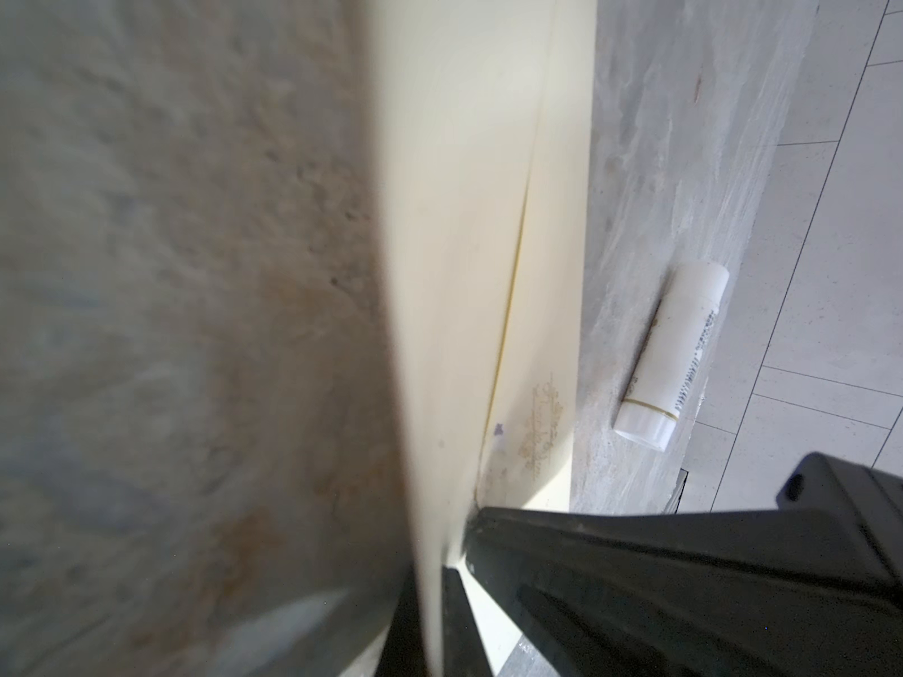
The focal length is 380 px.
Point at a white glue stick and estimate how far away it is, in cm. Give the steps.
Pixel: (657, 393)
Opposite edges: (638, 442), (708, 261)
Span in the image = √((708 − 638)² + (442 − 261)²) = 194 px
True span ≈ 9.5 cm
Distance = focal length × true span / span in the image = 380 × 9.5 / 194 = 18.6 cm
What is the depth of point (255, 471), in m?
0.056
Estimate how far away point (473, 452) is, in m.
0.098
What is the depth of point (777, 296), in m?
0.462
